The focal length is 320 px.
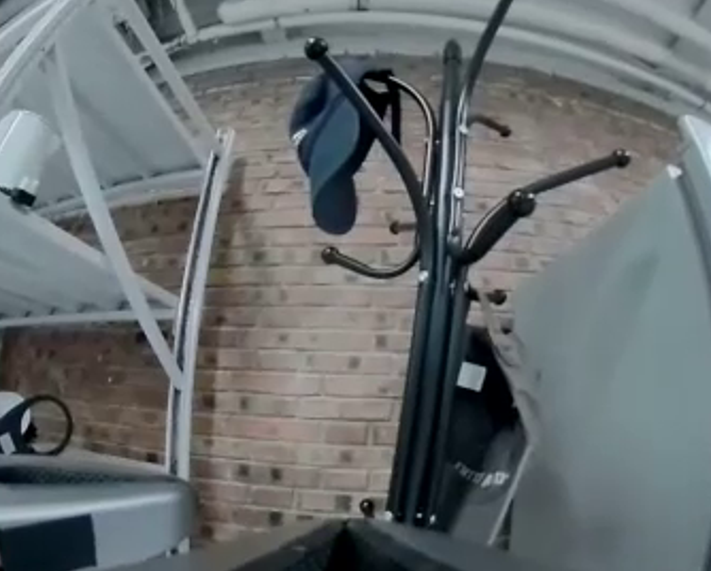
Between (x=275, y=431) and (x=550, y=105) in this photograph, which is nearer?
(x=275, y=431)

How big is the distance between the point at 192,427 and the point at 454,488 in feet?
2.27

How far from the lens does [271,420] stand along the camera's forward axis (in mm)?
723

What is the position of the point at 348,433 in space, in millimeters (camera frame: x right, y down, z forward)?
(-17, 350, 706)

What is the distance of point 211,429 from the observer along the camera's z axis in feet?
2.36

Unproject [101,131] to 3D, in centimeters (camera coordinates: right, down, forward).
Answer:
(-65.0, -43.3, 69.6)

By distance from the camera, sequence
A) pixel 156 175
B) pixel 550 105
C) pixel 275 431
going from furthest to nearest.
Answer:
pixel 550 105, pixel 156 175, pixel 275 431

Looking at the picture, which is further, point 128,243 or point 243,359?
point 128,243

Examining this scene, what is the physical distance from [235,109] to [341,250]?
72.5 cm

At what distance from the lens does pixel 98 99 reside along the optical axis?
601 millimetres

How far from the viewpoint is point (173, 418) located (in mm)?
637

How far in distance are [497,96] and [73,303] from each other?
5.063ft

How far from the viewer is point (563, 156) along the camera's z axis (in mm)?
1007

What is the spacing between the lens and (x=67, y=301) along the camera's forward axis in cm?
69.9

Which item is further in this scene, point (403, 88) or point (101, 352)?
point (101, 352)

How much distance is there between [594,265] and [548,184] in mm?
224

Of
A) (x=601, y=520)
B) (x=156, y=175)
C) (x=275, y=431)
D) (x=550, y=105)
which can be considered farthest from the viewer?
(x=550, y=105)

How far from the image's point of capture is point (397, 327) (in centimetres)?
79.9

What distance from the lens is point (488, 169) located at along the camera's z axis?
0.98m

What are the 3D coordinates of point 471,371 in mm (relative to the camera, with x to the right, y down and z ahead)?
(145, 104, 375)

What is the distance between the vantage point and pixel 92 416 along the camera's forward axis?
73.9cm

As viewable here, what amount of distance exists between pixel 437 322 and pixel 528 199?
0.476ft

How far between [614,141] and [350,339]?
1275 mm
